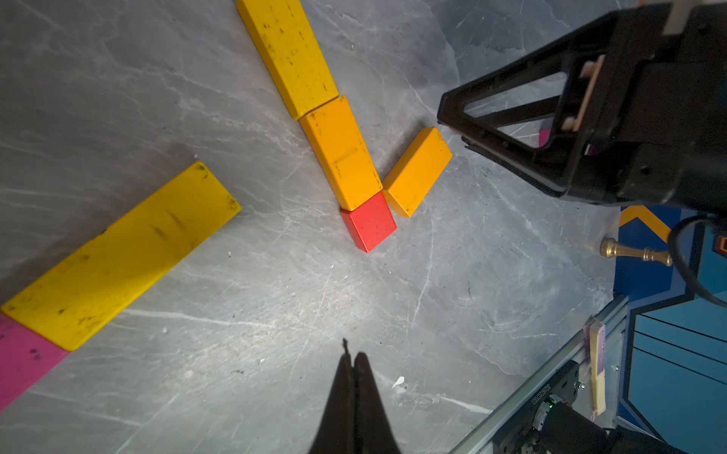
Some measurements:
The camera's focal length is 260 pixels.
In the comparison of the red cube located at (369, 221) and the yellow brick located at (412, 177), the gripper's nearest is the red cube.
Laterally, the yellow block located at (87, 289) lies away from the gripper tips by 11.5 centimeters left.
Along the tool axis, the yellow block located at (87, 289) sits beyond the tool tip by 2.3 centimeters.
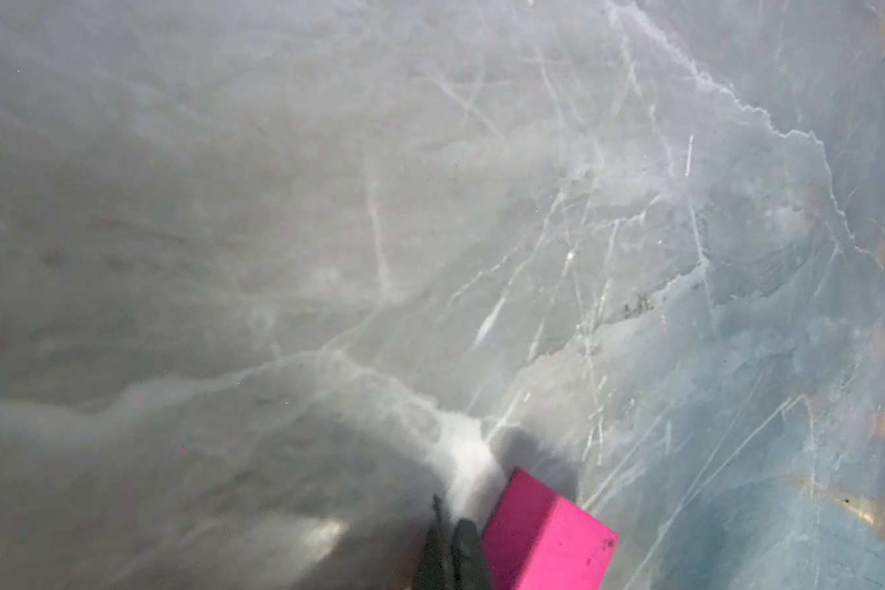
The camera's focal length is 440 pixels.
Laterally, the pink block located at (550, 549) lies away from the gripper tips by 2.1 centimeters right.
